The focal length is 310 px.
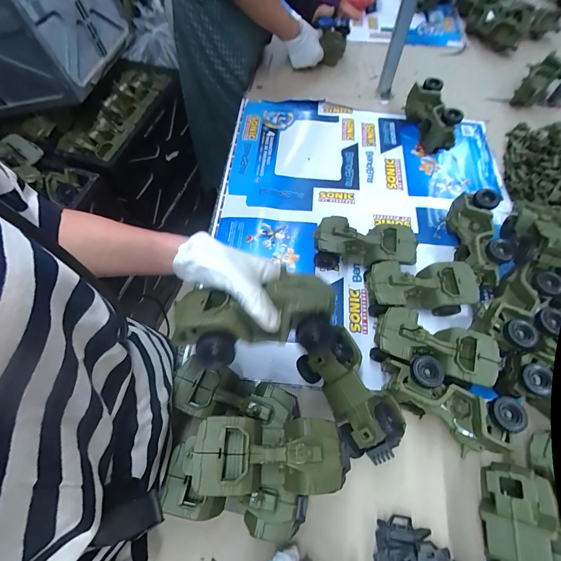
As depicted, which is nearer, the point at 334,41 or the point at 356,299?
the point at 356,299

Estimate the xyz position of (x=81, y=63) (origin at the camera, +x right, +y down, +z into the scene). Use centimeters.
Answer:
(-48.4, -52.9, 74.2)

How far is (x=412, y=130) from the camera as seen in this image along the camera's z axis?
29.40 inches

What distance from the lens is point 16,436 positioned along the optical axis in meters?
0.178

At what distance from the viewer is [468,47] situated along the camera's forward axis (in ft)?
3.031

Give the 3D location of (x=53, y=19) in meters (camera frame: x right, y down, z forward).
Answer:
(-0.497, -0.570, 0.666)

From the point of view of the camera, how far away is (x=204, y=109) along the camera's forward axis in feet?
2.952

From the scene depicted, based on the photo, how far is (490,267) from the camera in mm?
525

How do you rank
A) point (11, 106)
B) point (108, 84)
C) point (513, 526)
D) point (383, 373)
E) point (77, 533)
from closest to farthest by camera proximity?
point (77, 533) < point (513, 526) < point (383, 373) < point (11, 106) < point (108, 84)

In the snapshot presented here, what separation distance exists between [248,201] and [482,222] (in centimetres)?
46.0

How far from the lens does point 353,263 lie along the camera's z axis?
1.925 feet

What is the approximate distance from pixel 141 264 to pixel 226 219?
0.309 meters

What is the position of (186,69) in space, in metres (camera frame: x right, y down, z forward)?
(-0.252, -0.566, 0.818)

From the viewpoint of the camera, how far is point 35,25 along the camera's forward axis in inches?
24.22

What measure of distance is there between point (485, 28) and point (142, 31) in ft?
4.113

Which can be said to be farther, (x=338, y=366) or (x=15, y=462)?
(x=338, y=366)

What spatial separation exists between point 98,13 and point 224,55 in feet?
1.263

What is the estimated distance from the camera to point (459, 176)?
2.261 feet

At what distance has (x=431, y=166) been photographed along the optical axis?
2.317 feet

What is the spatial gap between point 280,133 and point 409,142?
319mm

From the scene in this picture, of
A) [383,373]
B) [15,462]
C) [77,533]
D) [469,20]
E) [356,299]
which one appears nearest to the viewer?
[15,462]

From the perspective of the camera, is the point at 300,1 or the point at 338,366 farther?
the point at 300,1

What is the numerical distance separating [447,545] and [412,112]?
830 millimetres
